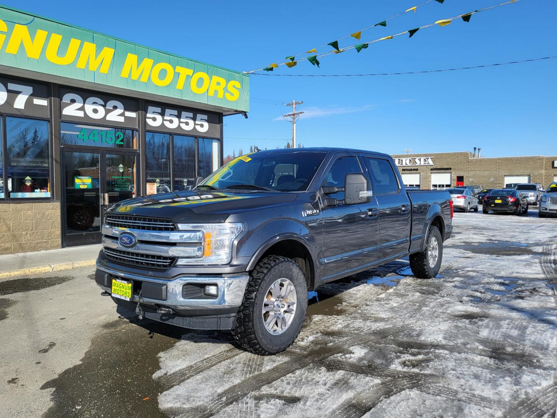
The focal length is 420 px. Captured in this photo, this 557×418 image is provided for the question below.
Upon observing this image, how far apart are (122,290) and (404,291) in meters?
4.10

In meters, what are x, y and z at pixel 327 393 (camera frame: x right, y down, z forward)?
(0.37, 1.37, 3.15)

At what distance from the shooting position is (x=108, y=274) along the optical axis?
4.01 metres

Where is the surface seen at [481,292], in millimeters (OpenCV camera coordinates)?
(2943, 1207, 6152)

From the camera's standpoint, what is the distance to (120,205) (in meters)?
4.18

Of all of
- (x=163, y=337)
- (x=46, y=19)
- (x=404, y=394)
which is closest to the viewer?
(x=404, y=394)

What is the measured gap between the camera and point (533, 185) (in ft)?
113

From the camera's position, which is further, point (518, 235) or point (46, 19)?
point (518, 235)

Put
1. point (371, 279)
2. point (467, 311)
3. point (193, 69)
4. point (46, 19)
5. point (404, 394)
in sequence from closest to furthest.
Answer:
point (404, 394) → point (467, 311) → point (371, 279) → point (46, 19) → point (193, 69)

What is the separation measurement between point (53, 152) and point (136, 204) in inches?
289

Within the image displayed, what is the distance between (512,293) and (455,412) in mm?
3839

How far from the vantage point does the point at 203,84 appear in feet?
41.1

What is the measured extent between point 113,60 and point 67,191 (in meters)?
3.41

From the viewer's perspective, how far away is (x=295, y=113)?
43969 mm

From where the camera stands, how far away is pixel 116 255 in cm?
404

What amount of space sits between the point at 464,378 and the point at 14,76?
10400mm

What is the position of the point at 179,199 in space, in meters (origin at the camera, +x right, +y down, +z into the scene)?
(-0.94, -0.09, 4.04)

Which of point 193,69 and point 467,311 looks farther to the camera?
point 193,69

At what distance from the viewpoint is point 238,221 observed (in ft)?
11.6

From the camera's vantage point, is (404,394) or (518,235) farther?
(518,235)

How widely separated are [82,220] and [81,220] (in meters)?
0.02

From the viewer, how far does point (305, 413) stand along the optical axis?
2.90 m

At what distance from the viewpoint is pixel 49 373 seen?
3.56 m
